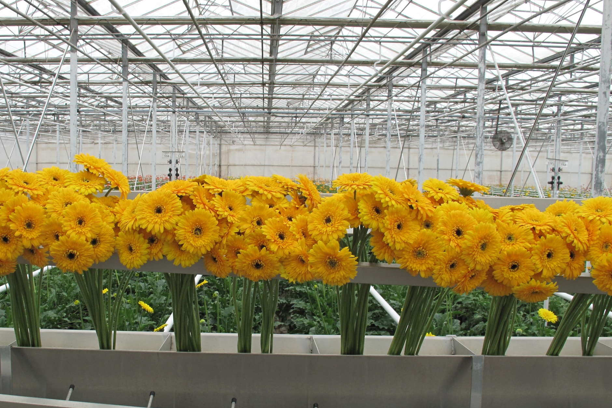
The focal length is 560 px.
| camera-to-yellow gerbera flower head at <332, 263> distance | 4.3 feet |
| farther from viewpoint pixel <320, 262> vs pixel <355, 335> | pixel <355, 335> |
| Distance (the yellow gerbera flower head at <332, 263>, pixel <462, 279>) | 1.0 feet |
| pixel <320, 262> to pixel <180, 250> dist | 1.1 feet |
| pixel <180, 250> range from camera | 4.4 feet |
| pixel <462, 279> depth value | 4.4 feet |
